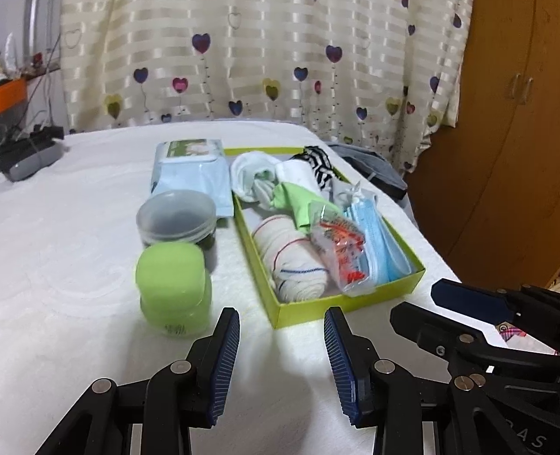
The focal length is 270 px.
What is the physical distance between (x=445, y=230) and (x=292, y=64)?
841mm

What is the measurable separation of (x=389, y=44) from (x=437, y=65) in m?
0.19

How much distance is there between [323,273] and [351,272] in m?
0.02

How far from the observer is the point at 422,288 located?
25.7cm

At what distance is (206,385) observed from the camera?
0.227 ft

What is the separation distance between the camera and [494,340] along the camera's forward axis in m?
0.21

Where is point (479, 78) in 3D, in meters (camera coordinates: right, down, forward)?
(0.716, -0.557, 0.678)

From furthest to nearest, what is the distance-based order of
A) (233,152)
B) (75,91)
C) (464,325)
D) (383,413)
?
(75,91)
(233,152)
(464,325)
(383,413)

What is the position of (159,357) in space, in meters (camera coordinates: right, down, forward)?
(-0.089, 0.095, 0.170)

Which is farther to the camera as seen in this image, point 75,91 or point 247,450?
point 75,91

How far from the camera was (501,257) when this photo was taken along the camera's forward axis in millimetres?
715

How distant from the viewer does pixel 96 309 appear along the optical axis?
0.624ft

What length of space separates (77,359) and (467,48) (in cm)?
127.2

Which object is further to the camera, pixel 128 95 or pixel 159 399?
pixel 128 95

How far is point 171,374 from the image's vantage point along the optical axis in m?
0.07

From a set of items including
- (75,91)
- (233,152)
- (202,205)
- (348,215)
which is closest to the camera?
(202,205)

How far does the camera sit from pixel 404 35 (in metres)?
0.72

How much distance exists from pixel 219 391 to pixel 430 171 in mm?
1158

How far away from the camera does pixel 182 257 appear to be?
0.17 meters

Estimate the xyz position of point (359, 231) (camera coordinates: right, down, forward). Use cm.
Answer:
(6.5, 0.3, 21.6)

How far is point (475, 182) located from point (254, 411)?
3.334 feet

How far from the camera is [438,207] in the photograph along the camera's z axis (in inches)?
38.59

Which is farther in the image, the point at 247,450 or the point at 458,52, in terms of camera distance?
the point at 458,52
